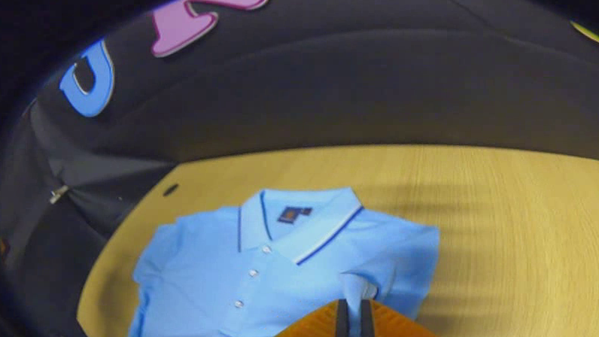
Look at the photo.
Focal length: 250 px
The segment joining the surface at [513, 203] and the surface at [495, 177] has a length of six centimetres.
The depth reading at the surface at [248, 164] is fifty-two centimetres.
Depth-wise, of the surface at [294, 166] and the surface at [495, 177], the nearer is the surface at [495, 177].
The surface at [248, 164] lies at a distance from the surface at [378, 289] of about forty-two centimetres.
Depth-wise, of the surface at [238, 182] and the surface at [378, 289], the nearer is the surface at [378, 289].
